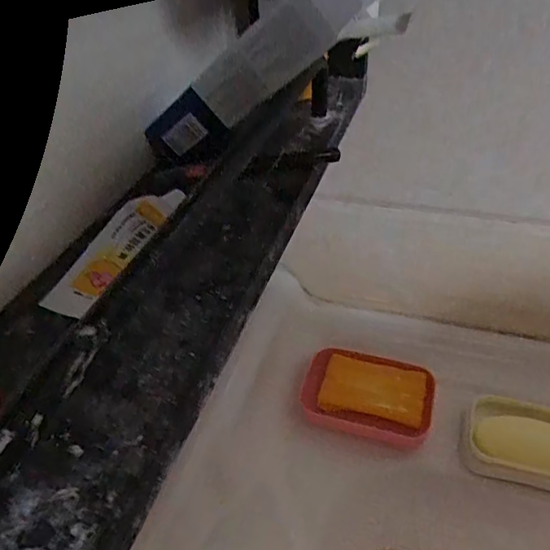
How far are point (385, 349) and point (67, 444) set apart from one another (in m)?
0.446

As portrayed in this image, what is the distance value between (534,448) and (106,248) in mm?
430

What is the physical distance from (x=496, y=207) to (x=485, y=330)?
0.492ft

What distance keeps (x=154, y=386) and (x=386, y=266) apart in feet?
1.357

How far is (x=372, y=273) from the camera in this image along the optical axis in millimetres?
570

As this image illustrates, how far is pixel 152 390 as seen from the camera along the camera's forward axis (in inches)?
7.07

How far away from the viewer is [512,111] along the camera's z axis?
1.327 ft

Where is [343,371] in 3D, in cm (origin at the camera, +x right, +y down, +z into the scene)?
(7.4, 10.4, 55.0)

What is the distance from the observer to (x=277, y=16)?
13.60 inches

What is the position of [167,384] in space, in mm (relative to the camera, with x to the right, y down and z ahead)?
(-38, 39, 182)

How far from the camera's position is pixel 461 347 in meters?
0.562

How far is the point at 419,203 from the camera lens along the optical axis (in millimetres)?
497

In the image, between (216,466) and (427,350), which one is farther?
(427,350)

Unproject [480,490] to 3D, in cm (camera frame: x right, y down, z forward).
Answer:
(19.0, 19.9, 47.3)

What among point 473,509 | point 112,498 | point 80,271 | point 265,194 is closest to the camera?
point 112,498

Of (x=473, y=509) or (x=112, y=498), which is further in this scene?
(x=473, y=509)

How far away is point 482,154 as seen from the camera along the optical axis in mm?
447

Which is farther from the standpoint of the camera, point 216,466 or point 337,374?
point 337,374

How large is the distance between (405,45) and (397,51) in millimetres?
19

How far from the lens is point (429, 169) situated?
1.541 feet

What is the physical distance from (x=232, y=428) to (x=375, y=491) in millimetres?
145

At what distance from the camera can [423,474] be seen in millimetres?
481

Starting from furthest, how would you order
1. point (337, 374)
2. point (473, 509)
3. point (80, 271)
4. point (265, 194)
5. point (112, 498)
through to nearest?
point (337, 374), point (473, 509), point (265, 194), point (80, 271), point (112, 498)
